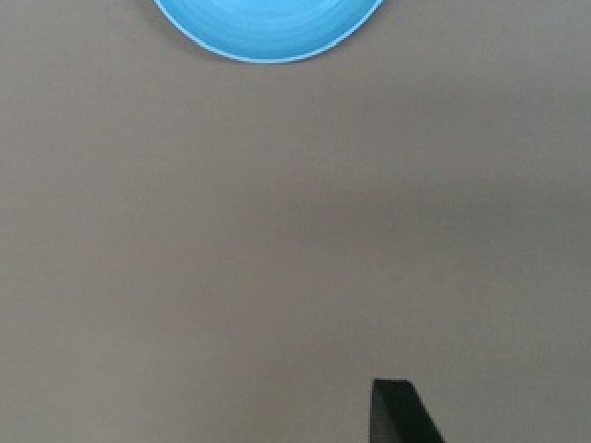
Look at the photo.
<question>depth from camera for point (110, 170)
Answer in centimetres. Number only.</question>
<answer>61.7</answer>
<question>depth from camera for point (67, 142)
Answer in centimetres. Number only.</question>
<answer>60.7</answer>
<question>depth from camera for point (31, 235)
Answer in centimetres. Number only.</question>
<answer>62.5</answer>
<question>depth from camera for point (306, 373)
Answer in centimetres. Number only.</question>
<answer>68.3</answer>
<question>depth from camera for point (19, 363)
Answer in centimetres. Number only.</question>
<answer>65.5</answer>
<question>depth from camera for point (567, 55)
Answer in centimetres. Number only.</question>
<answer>63.0</answer>
